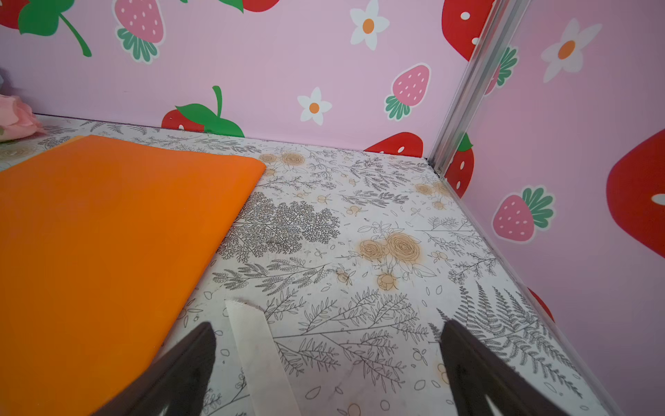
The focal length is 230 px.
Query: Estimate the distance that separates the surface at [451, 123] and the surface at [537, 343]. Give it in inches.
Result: Approximately 14.5 inches
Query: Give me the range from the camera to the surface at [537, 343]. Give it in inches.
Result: Approximately 8.4 inches
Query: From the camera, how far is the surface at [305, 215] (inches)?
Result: Approximately 11.6 inches
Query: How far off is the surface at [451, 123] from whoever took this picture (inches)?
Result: Approximately 18.2 inches
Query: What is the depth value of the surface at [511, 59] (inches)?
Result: Approximately 14.5 inches
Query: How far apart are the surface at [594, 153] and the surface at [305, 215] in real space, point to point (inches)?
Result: Approximately 13.4 inches
